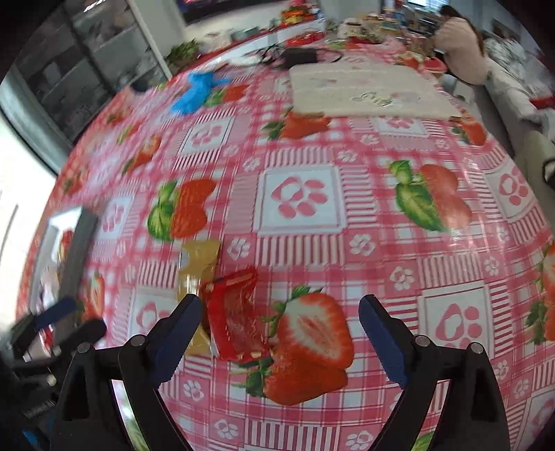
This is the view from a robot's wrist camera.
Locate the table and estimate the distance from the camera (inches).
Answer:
x=382, y=221, 6.2 in
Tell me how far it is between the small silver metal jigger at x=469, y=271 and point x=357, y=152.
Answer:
This photo doesn't show any small silver metal jigger.
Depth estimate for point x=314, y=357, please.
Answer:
5.0 in from the camera.
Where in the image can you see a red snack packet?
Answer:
x=236, y=316
